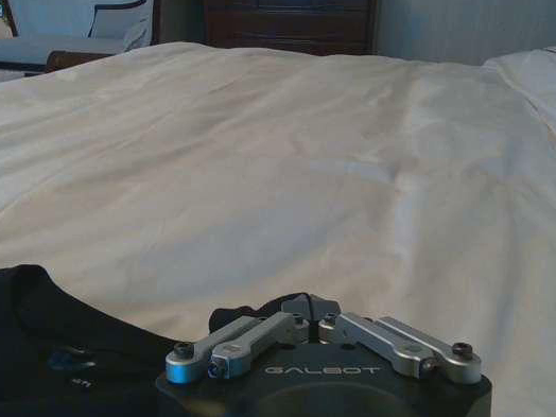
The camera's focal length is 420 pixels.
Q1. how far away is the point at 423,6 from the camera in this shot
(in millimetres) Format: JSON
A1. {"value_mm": 2874}

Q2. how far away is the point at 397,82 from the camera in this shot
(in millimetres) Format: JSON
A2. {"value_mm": 947}

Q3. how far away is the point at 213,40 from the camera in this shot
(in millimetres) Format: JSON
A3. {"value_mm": 2900}

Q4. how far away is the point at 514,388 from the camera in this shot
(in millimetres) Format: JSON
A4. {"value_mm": 242}

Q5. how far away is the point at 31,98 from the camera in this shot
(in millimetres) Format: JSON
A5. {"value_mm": 812}

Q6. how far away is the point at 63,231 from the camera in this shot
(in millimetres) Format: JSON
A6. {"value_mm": 389}

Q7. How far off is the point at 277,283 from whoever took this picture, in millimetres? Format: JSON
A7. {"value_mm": 344}

